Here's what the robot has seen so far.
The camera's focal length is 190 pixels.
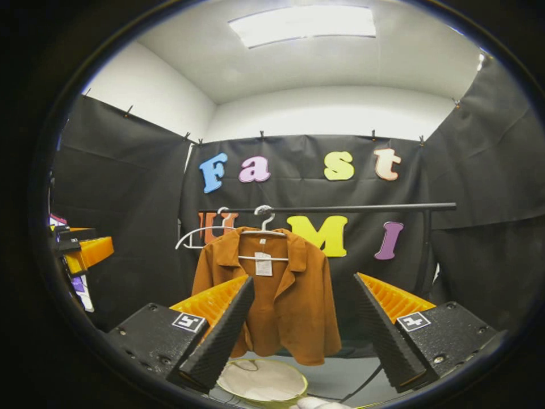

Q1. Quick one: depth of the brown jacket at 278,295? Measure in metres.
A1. Its depth is about 0.538 meters.

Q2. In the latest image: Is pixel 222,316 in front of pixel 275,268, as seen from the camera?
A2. Yes.

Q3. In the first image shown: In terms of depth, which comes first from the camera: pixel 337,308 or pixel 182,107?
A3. Pixel 337,308, I think.

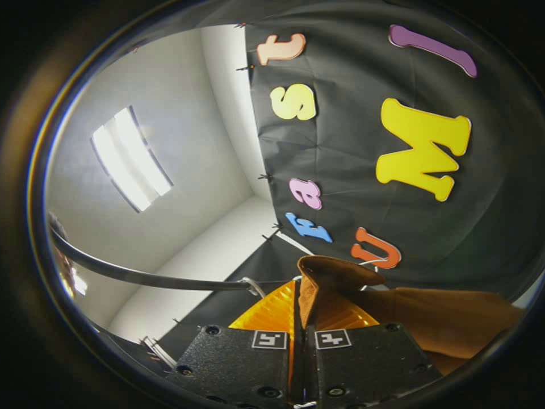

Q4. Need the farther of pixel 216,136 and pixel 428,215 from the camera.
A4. Probably pixel 216,136.

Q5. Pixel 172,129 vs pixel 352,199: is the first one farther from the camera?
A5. Yes.

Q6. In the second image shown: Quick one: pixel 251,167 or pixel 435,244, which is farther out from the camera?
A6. Pixel 251,167 is the more distant one.

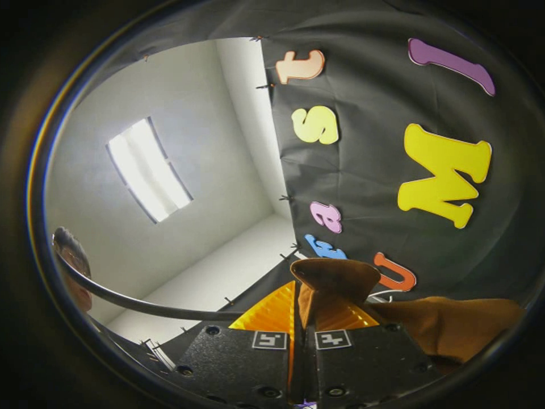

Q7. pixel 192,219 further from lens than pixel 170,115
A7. Yes.

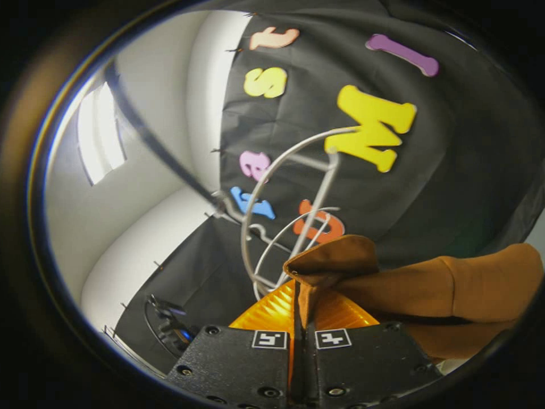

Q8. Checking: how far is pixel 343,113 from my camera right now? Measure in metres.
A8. Around 0.640 meters.

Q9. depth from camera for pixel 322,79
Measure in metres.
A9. Roughly 0.574 meters from the viewpoint.

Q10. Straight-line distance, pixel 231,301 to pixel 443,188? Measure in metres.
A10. ~1.552 meters

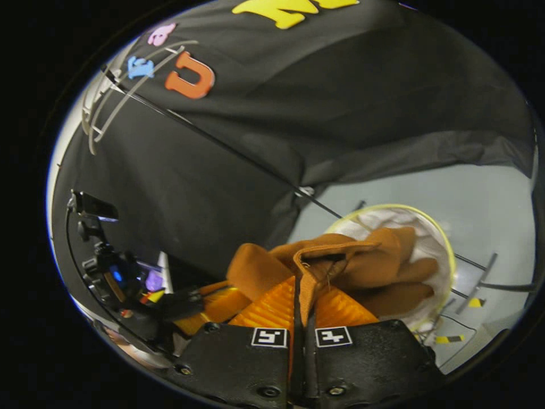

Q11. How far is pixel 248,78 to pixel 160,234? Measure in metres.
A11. roughly 1.169 meters

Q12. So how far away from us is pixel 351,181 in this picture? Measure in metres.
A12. Looks like 0.870 meters.

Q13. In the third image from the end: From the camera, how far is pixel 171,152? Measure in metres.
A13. About 1.530 meters.

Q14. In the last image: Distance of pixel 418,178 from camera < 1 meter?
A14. Yes.

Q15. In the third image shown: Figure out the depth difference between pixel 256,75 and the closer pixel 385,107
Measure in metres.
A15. 0.689 meters, approximately.

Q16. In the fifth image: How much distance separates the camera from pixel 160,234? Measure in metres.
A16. Maybe 1.087 meters.

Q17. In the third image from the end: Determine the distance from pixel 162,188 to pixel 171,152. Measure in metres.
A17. I'd say 0.403 meters.

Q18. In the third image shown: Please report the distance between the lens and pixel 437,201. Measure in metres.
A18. The depth is 0.440 meters.

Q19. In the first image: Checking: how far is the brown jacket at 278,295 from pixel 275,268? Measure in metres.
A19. roughly 0.107 meters

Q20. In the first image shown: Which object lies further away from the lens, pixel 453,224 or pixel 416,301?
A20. Pixel 453,224 is deeper.

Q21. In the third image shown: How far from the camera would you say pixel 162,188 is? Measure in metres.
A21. 1.586 meters from the camera.

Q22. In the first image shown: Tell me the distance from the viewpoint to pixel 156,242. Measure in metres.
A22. Approximately 1.134 meters.

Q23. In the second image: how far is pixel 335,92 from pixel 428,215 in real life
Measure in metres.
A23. approx 0.659 meters

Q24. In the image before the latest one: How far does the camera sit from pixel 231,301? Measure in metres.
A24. 1.177 meters, roughly.

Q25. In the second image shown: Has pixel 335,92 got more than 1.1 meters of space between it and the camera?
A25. No.

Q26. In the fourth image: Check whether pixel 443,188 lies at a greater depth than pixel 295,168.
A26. No.

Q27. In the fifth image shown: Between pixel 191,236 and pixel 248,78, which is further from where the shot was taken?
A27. Pixel 191,236 is the farther one.

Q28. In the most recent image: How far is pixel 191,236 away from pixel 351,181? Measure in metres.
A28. Somewhere around 1.099 meters.

